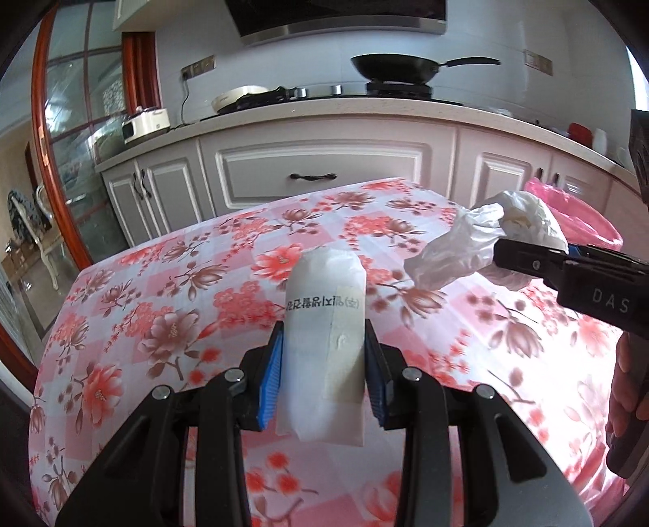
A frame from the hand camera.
the surface at (359, 71) distance from viewpoint (centimetres): 63.8
camera proximity the surface at (356, 122) vs the surface at (292, 341): surface at (292, 341)
farther one between the surface at (195, 82) and the surface at (181, 299): surface at (195, 82)
lens-to-surface at (388, 316) distance (centimetres): 23.7
distance between the surface at (359, 71) and the surface at (181, 299) (centimetres): 83.2
distance from camera to the surface at (302, 65) (centimetres): 88.4
measured distance the surface at (356, 122) to the surface at (195, 82) (centimetres): 117.9
